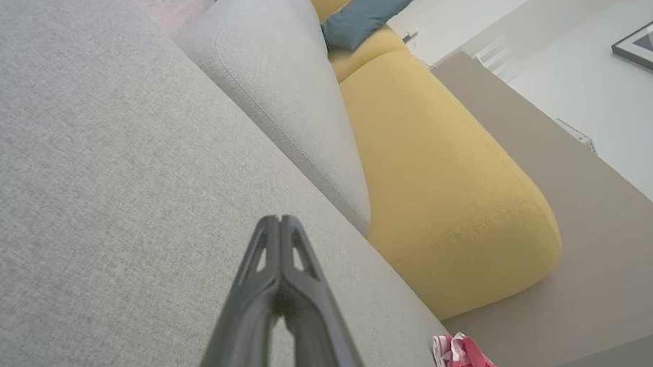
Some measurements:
Let me know whether the blue pillow near 368,16 is farther from the camera than 140 cm. Answer yes or no.
Yes.
Report the depth value at the surface at 132,180. Report lengths in cm.
21.2
Estimate the camera's range to the surface at 391,126. Report lengths in cm.
118.9
What depth would a depth sensor at the camera report for the surface at 413,17 in cm?
257.9
What depth would a depth sensor at the camera report for the surface at 559,270 in cm?
92.2
Could you check which is nearer to the camera, the surface at 521,142 or the surface at 101,42?
surface at 101,42
I'm wondering how far the surface at 51,106 is from the surface at 559,270. Report lengths in cm.
107.1
